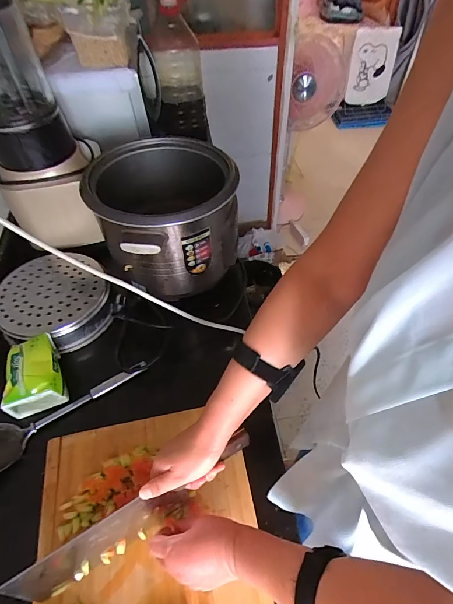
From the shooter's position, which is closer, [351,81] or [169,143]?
[169,143]

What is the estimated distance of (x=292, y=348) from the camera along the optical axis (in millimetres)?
364

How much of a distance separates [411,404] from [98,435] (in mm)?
488

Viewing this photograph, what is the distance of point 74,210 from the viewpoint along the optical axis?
72.9cm

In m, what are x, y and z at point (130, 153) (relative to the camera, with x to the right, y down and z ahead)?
(-0.179, -0.280, 0.680)

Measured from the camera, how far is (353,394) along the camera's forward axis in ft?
0.770

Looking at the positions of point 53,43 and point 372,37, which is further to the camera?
point 372,37

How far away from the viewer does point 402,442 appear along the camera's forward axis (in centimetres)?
18.4

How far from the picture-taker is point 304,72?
1.404 m

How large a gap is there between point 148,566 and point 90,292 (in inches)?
18.55

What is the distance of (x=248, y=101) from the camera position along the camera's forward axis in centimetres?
124.0

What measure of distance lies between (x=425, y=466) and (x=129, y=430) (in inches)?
18.29

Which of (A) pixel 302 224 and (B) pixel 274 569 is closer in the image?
(B) pixel 274 569

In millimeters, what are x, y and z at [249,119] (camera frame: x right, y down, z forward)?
(89, -659, 1285)

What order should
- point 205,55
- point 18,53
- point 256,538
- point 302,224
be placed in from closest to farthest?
point 256,538 → point 18,53 → point 205,55 → point 302,224

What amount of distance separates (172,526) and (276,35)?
1341 millimetres

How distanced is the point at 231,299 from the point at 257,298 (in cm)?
82.1

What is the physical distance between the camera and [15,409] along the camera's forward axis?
54.7 cm

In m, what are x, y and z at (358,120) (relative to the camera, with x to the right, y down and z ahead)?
(0.957, -1.284, 2.474)

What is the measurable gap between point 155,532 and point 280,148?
1.416 meters

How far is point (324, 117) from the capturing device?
67.52 inches

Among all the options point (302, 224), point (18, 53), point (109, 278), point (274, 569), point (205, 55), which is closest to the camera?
point (274, 569)

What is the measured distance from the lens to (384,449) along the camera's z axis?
196 millimetres
